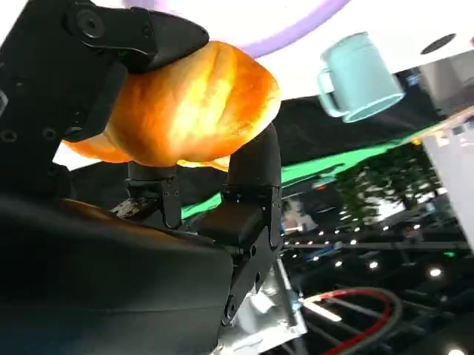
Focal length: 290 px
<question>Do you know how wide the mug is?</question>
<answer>0.091 meters</answer>
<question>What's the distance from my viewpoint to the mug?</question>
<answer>0.358 meters</answer>
